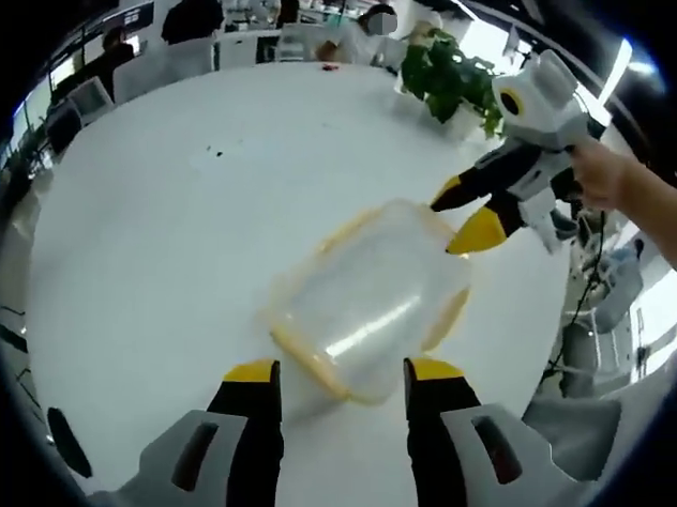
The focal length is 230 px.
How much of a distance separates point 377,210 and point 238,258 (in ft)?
0.604

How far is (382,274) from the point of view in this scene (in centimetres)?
24.8

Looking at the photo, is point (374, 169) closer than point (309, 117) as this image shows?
Yes

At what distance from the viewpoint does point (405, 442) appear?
0.158 metres

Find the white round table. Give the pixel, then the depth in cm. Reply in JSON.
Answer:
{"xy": [155, 243], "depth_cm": 20.4}

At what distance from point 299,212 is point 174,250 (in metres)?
0.157

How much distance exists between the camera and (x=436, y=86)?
41.4cm

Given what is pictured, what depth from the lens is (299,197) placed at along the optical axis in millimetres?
280

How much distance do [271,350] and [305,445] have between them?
95 mm

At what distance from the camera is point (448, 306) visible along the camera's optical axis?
0.246 meters

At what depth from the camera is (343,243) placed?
25.8 centimetres

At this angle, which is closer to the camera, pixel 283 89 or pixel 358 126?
pixel 358 126

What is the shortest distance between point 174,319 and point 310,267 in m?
0.153

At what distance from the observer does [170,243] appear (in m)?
0.210

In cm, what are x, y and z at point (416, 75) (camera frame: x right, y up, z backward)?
(19.7, 46.3, -42.9)

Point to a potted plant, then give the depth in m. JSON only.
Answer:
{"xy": [455, 89], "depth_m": 0.383}

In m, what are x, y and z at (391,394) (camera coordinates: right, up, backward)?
(0.050, -0.135, -0.184)

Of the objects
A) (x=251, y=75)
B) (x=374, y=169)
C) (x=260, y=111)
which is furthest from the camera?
(x=251, y=75)

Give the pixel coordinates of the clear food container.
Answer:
(370,304)

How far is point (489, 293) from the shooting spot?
0.271m
